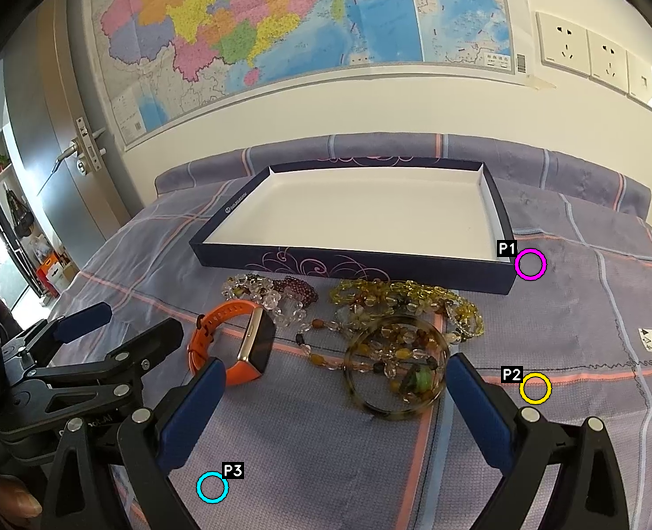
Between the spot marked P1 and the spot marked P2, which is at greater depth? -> The spot marked P1.
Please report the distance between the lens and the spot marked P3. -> 10.7 cm.
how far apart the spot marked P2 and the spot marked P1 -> 11.8 cm.
